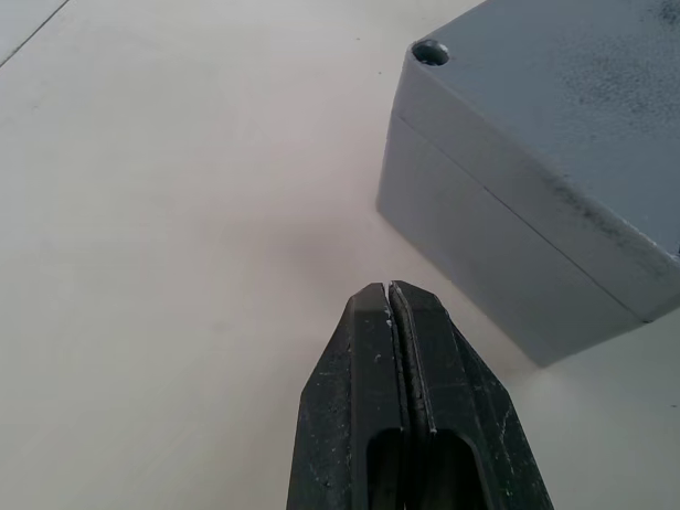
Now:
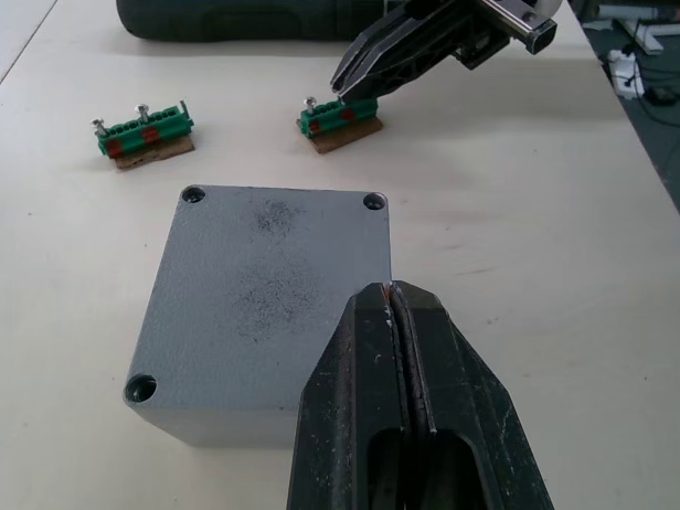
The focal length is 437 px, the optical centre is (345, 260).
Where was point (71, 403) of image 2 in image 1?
[252, 195]
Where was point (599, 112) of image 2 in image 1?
out of view
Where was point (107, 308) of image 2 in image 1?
[302, 112]
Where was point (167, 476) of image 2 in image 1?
hidden
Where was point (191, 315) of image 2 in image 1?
[509, 82]
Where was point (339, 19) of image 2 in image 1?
out of view
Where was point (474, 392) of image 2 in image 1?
on the gripper
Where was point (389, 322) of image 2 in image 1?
on the gripper
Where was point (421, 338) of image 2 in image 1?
on the gripper
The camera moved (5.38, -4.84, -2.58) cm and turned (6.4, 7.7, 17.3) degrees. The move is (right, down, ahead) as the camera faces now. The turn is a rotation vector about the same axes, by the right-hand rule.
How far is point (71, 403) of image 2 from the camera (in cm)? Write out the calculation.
Same point in image 1: (252, 195)
Lens distortion: small
Without the rotation = (252, 195) rotated by (-6.4, -7.7, -17.3) degrees = (182, 283)
Disparity in y = 283 - 403 = -120 px
Pixels from centre = 283 - 260 = 23 px
Depth = (focal length * move down - pixels from centre * move ahead) / disparity = (437 * (-4.84) - 23 * (-2.58)) / (-120) = (-2115.08 - (-59.34)) / (-120) = -2055.74 / (-120) = 17.1 cm
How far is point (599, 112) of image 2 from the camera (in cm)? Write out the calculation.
Same point in image 1: out of view, so can't triangulate
Estimated depth ~ 27.8 cm
